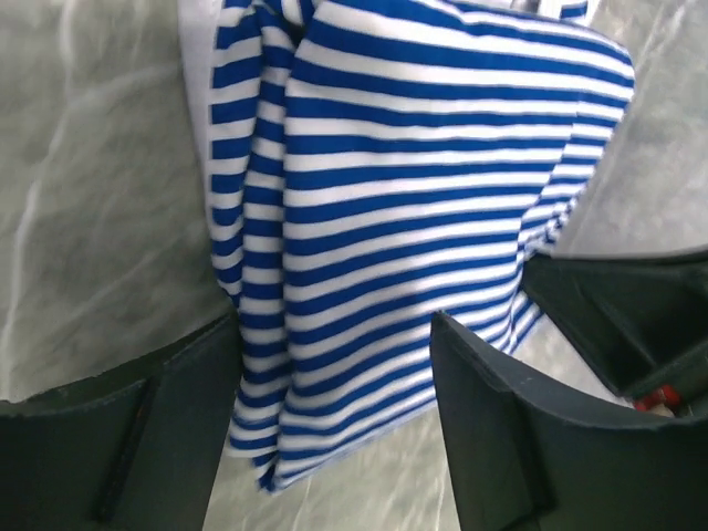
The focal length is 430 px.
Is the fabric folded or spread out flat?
The fabric is folded into a bundle.

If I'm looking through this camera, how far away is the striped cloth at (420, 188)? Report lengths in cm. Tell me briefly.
The depth is 14.1 cm.

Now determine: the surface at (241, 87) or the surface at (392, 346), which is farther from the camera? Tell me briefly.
The surface at (392, 346) sits farther back.

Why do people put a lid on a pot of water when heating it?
A lid keeps heat in, so the water boils sooner.

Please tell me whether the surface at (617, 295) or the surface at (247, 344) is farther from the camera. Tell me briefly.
Farther: the surface at (617, 295)

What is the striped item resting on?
It is resting on a grey surface with pale, marble-like veins.

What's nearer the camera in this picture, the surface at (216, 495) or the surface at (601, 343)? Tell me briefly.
The surface at (216, 495) is closer.

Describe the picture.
A close-up shows blue and white striped fabric on a grey veined surface, with dark gripper parts around it.

